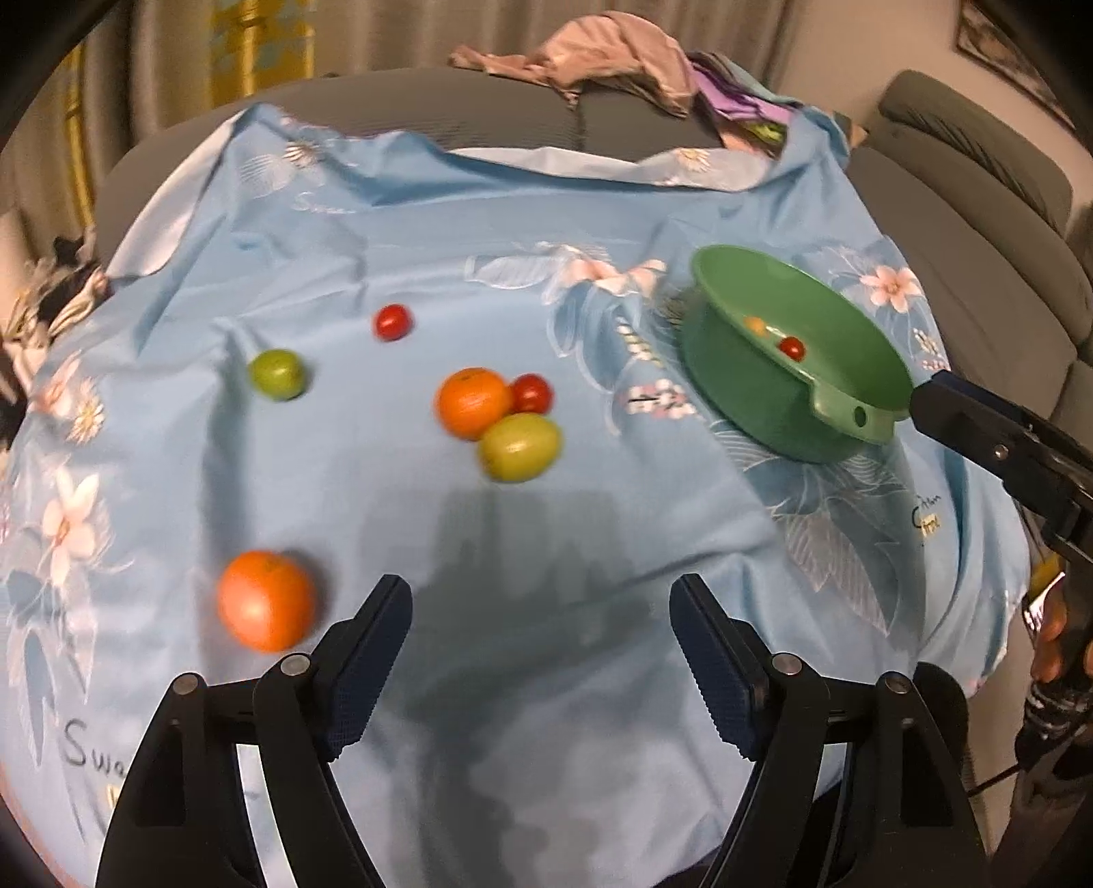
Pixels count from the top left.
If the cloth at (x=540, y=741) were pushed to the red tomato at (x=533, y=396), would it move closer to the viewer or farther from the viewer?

Farther

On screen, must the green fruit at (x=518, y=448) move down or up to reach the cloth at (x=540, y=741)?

Down

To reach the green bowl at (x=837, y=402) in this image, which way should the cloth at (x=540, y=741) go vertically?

Up

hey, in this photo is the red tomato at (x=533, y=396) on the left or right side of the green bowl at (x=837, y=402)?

Left

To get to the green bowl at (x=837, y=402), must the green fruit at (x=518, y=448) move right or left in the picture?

Right

